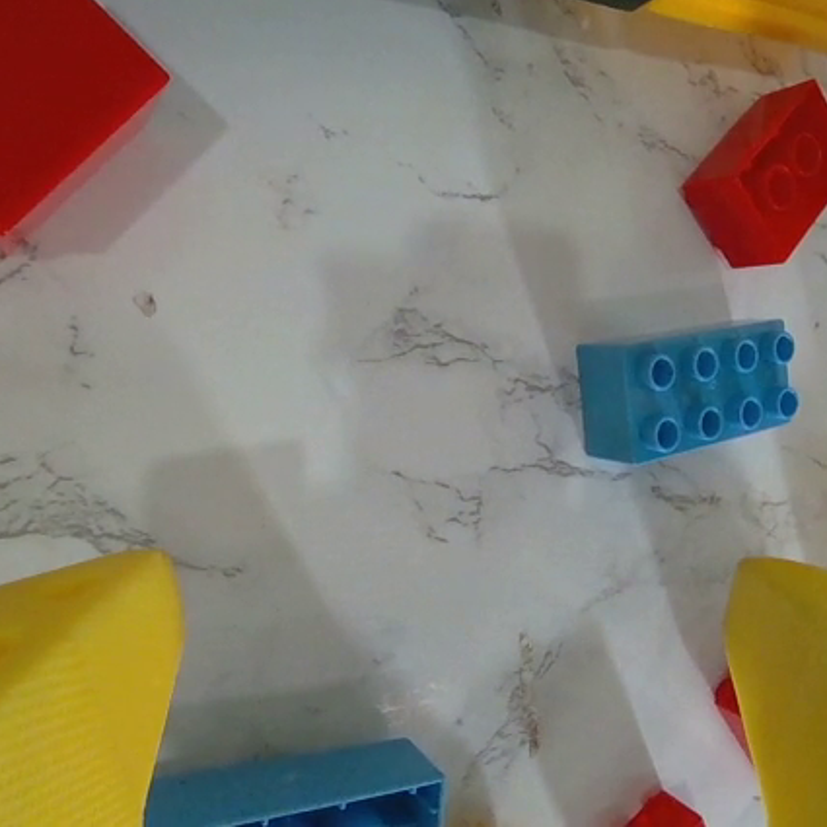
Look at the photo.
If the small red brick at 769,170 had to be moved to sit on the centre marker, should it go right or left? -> left
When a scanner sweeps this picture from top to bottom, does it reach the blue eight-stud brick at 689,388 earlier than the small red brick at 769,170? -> no
